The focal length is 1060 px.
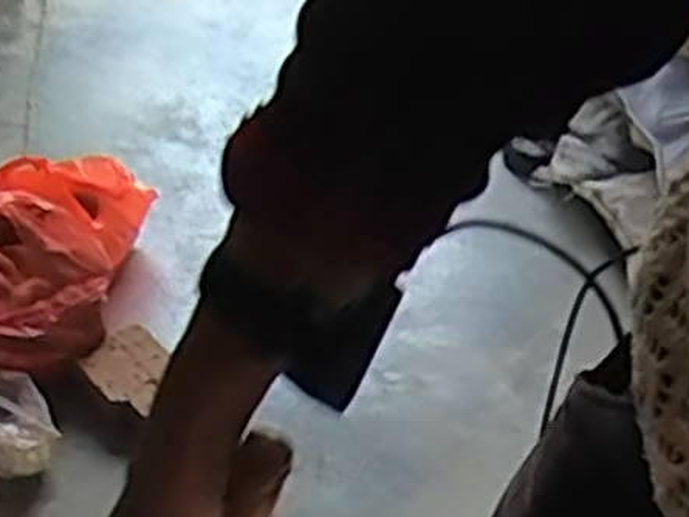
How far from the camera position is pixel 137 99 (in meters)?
1.908

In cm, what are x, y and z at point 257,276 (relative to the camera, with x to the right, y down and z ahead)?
(-3.8, 0.8, 45.7)

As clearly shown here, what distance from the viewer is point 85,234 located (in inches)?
55.30

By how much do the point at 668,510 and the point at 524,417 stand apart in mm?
1061

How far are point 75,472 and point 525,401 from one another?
60.3 cm

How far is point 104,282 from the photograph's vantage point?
1.423m

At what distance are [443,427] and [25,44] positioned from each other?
1146mm

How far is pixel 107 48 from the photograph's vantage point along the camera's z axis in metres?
2.040

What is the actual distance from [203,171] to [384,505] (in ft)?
2.320

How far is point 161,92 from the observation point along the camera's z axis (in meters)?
1.943

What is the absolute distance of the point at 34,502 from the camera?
1.274 meters

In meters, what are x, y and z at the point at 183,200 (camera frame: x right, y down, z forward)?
(-0.262, -0.094, 1.719)

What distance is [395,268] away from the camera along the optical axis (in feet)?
1.546

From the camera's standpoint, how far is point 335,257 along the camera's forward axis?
1.497ft

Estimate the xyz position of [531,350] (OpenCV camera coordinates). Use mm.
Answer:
(263, 132, 1518)

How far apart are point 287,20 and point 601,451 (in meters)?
1.686

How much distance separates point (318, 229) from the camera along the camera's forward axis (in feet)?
1.484
